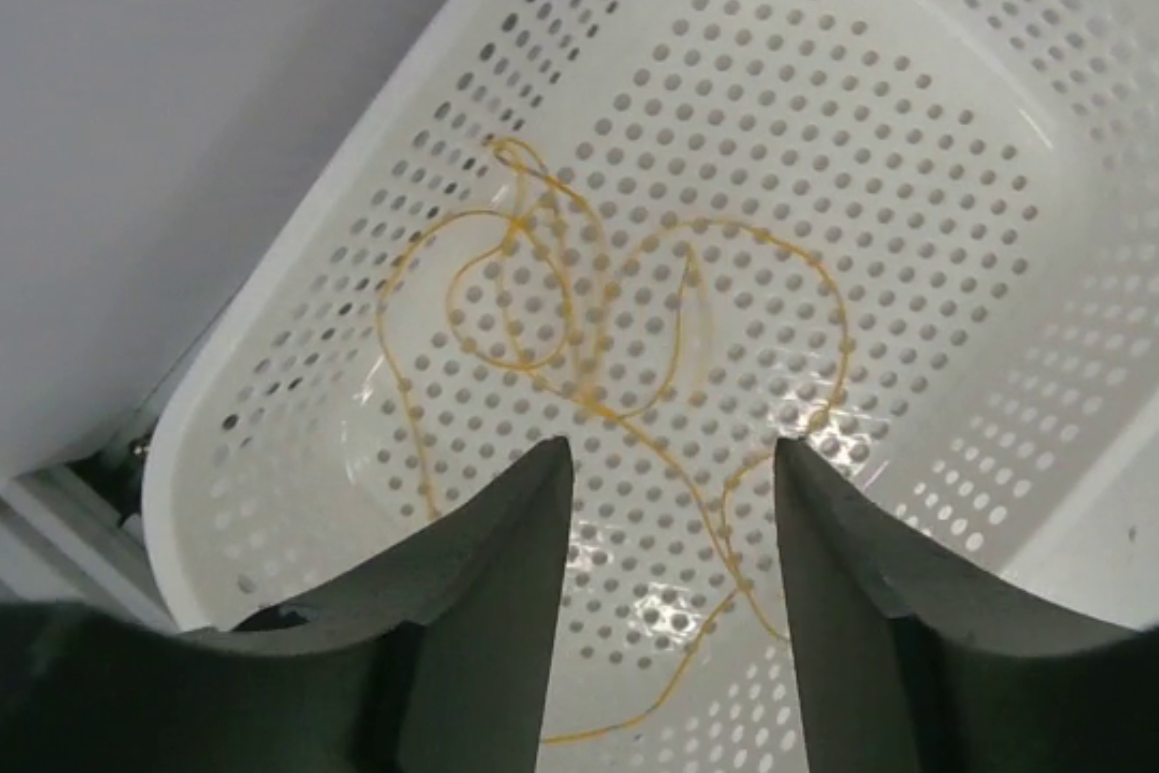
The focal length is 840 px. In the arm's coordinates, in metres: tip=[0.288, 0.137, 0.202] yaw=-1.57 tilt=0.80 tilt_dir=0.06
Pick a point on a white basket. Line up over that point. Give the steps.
White basket: at (923, 56)
Where the gripper would land: (684, 365)
Gap right in the picture ≈ 0.092 m
Gap up in the picture ≈ 0.119 m
Picture right, in the arm's axes = (cos(yaw), sin(yaw)) = (cos(-1.57), sin(-1.57)) = (0.001, -1.000)
Picture up, in the arm's axes = (-sin(yaw), cos(yaw)) = (1.000, 0.001)
Move = gap right × picture right + gap up × picture up = 0.092 × (0.001, -1.000) + 0.119 × (1.000, 0.001) = (0.119, -0.092) m
Target = tip + move = (0.288, 0.137) + (0.119, -0.092) = (0.407, 0.045) m
Distance to move = √(0.119² + (-0.092)²) = 0.150 m
Lined up already (within 0.02 m)? 0.150 ≥ 0.02, so no
